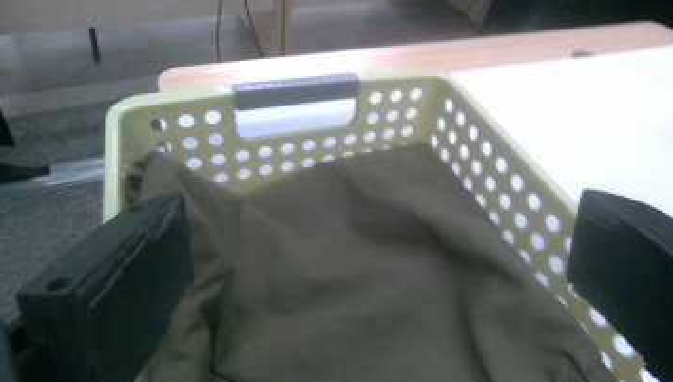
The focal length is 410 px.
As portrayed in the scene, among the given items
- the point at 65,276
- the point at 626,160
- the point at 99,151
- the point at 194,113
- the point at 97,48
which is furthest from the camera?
the point at 97,48

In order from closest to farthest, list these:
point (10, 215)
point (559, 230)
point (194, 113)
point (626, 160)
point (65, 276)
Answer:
point (65, 276) → point (559, 230) → point (194, 113) → point (626, 160) → point (10, 215)

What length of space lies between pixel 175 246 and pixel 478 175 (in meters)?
0.21

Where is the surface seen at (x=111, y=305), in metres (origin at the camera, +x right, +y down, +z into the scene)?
(-0.035, 0.018, 0.065)

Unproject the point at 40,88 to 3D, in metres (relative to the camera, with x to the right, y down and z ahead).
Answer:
(-0.969, -0.337, 1.341)

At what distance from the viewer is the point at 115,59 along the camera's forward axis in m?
1.49

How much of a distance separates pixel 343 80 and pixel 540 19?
153.8 centimetres

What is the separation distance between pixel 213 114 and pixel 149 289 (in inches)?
7.09

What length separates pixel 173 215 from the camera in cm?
8.5

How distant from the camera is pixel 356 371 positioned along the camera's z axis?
19.5 centimetres

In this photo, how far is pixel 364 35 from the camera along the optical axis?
1902mm

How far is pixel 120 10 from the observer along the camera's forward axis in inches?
47.28

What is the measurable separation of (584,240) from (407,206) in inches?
6.40

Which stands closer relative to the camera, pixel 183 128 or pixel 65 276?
pixel 65 276

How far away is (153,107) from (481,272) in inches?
7.73

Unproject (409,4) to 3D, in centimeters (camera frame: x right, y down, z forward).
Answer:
(39.2, -100.0, 218.4)

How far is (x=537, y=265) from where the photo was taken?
0.22 metres

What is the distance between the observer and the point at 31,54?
145.8 centimetres

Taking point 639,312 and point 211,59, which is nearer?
point 639,312

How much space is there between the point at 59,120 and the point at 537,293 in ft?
4.71

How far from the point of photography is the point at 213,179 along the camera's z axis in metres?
0.27

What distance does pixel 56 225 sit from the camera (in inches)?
40.05

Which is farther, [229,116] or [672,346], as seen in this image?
[229,116]
